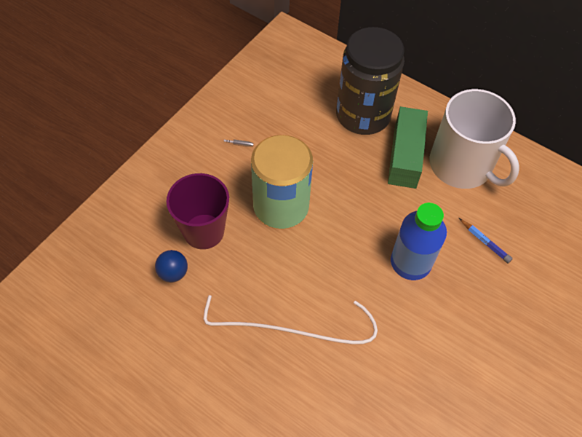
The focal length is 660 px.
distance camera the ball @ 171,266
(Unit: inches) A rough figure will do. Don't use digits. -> thirty-one inches
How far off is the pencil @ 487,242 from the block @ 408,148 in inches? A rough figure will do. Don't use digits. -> six inches
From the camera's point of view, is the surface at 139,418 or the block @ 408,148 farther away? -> the block @ 408,148
